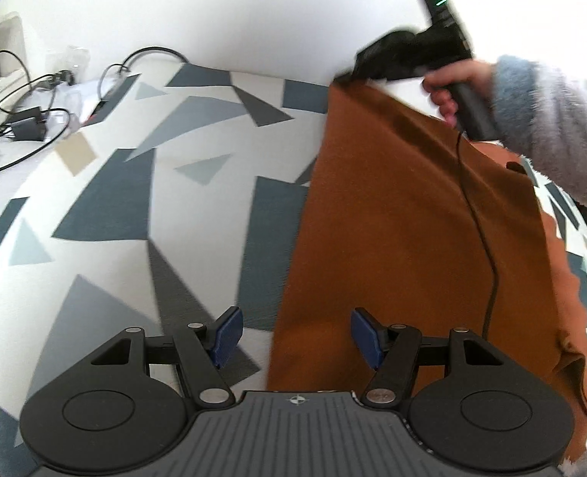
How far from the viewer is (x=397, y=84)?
0.44 meters

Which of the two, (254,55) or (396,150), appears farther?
(254,55)

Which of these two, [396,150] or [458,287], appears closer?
[458,287]

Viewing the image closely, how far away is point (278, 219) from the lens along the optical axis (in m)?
0.24

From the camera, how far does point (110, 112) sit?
32.8 centimetres

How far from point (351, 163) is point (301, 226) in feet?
0.31

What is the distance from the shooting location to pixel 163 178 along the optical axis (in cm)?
25.6

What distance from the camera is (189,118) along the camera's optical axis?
32.6cm

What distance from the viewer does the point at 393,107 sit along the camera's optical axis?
0.35m

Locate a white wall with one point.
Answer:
(257, 27)

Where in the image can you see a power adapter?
[28, 128]

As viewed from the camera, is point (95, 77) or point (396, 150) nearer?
point (396, 150)

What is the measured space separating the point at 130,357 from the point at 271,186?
0.21 meters

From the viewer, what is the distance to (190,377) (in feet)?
0.23

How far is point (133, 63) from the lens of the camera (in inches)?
16.06

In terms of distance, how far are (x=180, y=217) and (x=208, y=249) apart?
0.04m

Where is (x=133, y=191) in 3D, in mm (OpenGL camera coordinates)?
(-152, 46, -243)

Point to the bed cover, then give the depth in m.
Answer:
[142,221], 0.222 m

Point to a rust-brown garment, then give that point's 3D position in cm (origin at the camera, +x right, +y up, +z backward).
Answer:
[410,230], at (10.1, 0.8, -23.8)

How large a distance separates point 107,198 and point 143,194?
1.58 inches

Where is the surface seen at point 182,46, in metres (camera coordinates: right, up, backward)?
(-0.194, 0.340, -0.399)
